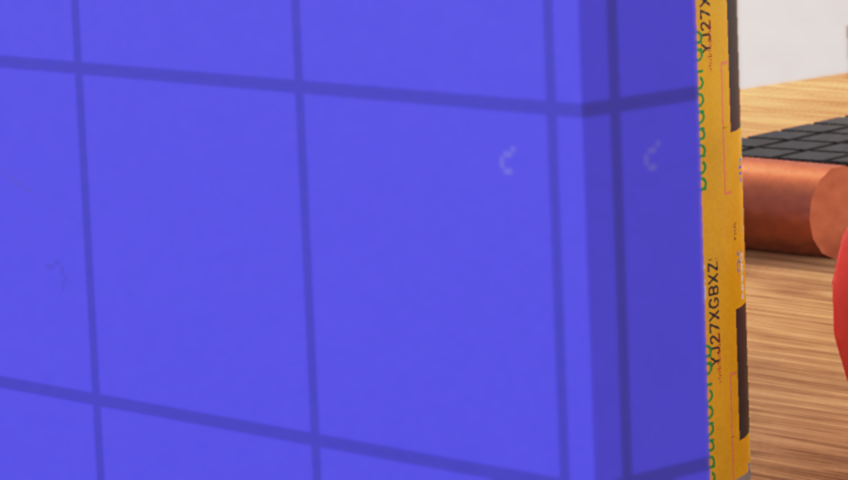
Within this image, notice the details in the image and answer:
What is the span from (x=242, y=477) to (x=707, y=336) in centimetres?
25.4

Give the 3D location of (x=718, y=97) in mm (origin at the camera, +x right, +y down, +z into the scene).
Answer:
(57, -27, 762)

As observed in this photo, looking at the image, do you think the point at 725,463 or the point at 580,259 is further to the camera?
the point at 725,463

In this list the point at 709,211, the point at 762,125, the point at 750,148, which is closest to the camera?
the point at 709,211

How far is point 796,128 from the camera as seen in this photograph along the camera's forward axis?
4.238 feet

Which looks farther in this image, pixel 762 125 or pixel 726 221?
pixel 762 125

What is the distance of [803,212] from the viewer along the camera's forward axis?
3.684 feet

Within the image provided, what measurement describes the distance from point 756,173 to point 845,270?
31.8cm

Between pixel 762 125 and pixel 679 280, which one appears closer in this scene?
pixel 679 280

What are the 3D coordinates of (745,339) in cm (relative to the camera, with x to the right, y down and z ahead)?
(6.3, 2.0, 78.0)

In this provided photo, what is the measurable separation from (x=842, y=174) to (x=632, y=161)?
66.3cm

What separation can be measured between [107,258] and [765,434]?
1.228 ft

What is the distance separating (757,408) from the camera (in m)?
0.921

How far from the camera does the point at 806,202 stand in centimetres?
112.2

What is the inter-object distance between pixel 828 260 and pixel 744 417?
355 millimetres

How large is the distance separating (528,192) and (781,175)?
2.177ft

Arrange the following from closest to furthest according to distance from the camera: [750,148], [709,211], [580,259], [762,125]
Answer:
[580,259], [709,211], [750,148], [762,125]

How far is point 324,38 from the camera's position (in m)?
0.500

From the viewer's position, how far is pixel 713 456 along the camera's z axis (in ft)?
2.522

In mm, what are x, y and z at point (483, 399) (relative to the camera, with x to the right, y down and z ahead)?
(7, 20, 487)

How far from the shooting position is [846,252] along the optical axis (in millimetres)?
825

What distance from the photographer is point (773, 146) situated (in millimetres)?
1250

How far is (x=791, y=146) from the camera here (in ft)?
4.095
